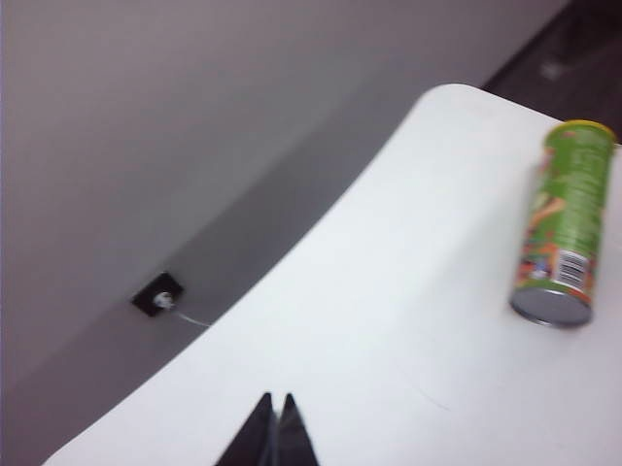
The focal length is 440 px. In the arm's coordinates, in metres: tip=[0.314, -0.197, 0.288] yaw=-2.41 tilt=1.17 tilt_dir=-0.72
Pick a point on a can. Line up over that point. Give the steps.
Can: at (556, 274)
Where the gripper would land: below the picture
Offset right in the picture ≈ 0.148 m
Offset up in the picture ≈ 0.181 m
Picture right, in the arm's axes = (cos(yaw), sin(yaw)) = (cos(-2.41), sin(-2.41)) = (-0.744, -0.668)
Picture up, in the arm's axes = (-sin(yaw), cos(yaw)) = (0.668, -0.744)
Move = offset right × picture right + offset up × picture up = 0.148 × (-0.744, -0.668) + 0.181 × (0.668, -0.744) = (0.011, -0.234) m
Goal = tip + move = (0.314, -0.197) + (0.011, -0.234) = (0.325, -0.431) m
Length of the move = √(0.011² + (-0.234)²) = 0.234 m
Lined up already (within 0.02 m)? 0.234 ≥ 0.02, so no
